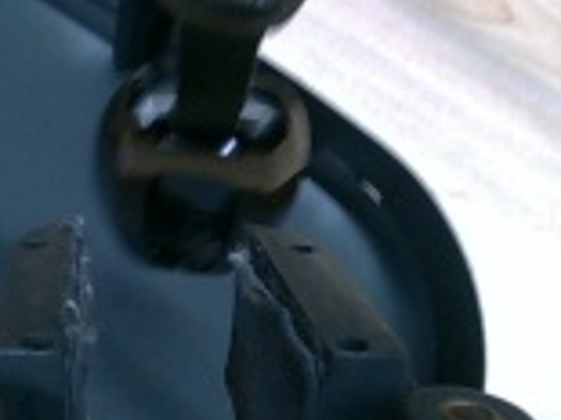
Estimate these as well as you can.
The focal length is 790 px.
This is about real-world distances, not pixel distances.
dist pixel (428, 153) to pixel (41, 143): 12.8 cm
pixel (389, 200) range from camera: 26.3 cm
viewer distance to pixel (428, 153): 28.0 cm
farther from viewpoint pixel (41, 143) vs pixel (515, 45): pixel (515, 45)
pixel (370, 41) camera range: 28.2 cm
